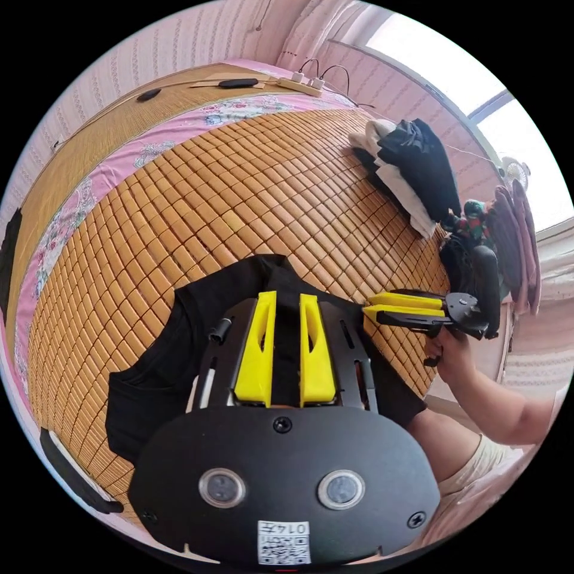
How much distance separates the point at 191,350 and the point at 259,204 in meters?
0.251

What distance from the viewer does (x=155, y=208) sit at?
215 mm

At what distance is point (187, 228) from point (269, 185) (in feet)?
0.536

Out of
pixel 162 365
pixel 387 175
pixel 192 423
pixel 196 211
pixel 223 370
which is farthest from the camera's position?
pixel 387 175

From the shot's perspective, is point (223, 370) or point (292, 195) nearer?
point (223, 370)

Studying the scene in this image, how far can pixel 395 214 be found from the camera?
1.146ft

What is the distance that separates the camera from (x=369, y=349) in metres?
0.258

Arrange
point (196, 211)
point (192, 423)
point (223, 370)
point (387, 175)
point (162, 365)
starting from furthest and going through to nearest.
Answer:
1. point (387, 175)
2. point (196, 211)
3. point (162, 365)
4. point (223, 370)
5. point (192, 423)

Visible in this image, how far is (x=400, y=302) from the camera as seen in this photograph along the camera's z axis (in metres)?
0.219

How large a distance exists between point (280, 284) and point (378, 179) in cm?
37.8

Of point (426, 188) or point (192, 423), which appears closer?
point (192, 423)

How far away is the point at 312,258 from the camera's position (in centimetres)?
26.7

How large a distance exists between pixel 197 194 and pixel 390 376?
47.8cm

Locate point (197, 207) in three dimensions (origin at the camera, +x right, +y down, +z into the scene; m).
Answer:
(-0.155, -0.140, 0.234)

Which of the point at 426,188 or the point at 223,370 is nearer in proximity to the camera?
the point at 223,370

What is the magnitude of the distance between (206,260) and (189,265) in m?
0.026

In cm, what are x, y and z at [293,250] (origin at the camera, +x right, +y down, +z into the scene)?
(0.4, -6.4, 26.1)

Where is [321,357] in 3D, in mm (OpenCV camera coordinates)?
(15, 32, 76)

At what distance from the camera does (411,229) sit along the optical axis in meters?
0.357

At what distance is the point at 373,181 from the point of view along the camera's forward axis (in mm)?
351

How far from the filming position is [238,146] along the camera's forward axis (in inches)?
10.96

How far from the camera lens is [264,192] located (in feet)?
0.883

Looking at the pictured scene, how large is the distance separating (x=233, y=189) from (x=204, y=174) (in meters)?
0.075
